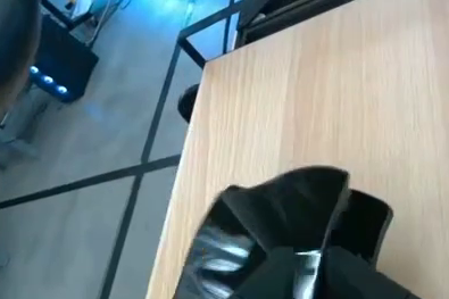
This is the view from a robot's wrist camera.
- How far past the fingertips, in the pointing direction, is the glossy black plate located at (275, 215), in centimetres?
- Approx. 2.5 cm
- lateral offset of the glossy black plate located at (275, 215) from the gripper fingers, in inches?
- Left: 0.4 in
